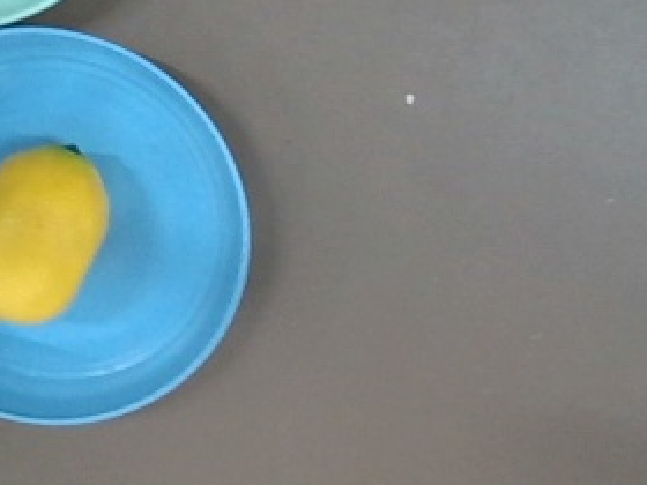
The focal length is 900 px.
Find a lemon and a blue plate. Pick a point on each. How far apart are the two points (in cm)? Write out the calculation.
Lemon: at (31, 234), depth ≈ 39.1 cm
Blue plate: at (174, 259), depth ≈ 45.1 cm
Gap in the image plane ≈ 5.3 cm
Depth gap = 45.1 − 39.1 = 6.0 cm
Total distance = √(gap in the image plane² + depth gap²) = √(5.3² + 6.0²) = 8.0 cm
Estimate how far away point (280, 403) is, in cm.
48.4
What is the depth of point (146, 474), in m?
0.491
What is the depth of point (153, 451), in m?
0.488
